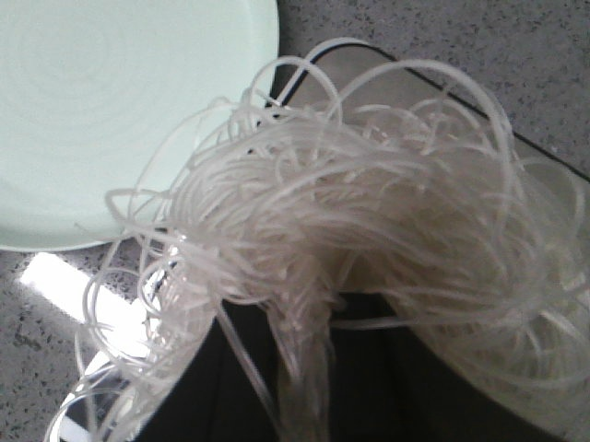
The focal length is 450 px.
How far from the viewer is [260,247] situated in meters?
0.097

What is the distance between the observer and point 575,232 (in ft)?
0.488

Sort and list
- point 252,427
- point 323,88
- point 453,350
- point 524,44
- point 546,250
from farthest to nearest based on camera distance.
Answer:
point 524,44, point 323,88, point 546,250, point 453,350, point 252,427

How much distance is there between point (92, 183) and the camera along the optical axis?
0.195 meters

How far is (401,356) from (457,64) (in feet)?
0.596

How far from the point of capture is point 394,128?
0.516 ft

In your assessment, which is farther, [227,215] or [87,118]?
[87,118]

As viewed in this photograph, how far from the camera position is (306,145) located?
0.393ft

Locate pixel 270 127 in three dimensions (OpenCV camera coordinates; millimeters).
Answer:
(-6, -23, 124)

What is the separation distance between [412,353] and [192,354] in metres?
0.057

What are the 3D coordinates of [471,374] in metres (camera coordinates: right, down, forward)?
(0.040, 0.037, 0.103)

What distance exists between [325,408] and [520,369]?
64 mm

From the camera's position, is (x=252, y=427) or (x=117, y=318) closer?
(x=252, y=427)

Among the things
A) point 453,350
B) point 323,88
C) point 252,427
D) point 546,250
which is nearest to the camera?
point 252,427

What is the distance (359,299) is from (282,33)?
0.546 ft

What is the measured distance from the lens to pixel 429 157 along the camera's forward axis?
11.4 cm

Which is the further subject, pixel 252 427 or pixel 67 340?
pixel 67 340

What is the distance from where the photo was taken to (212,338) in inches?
3.22

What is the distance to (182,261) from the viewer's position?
120 mm

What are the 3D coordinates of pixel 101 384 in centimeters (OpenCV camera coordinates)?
(-7.6, 6.9, 18.2)

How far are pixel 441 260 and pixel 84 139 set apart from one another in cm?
16.2

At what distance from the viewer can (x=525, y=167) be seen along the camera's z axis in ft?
0.544

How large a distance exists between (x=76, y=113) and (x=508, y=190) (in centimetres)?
17.5
